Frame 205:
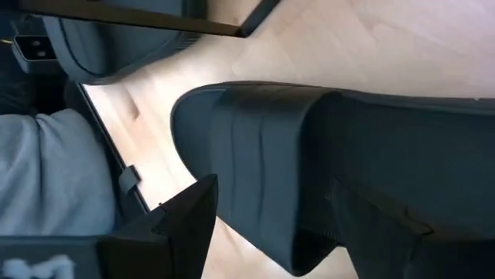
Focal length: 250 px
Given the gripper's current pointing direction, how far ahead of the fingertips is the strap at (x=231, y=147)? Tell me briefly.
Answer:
The gripper's remaining advance to be level with the strap at (x=231, y=147) is 65 millimetres.
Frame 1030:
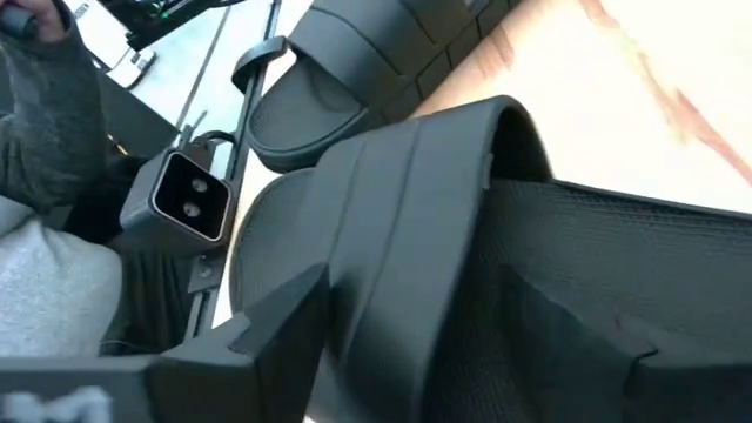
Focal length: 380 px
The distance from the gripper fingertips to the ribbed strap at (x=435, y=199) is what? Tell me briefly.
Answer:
From the end effector fingertips to the ribbed strap at (x=435, y=199) it is 26 millimetres.
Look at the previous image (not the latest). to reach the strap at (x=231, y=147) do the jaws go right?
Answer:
no
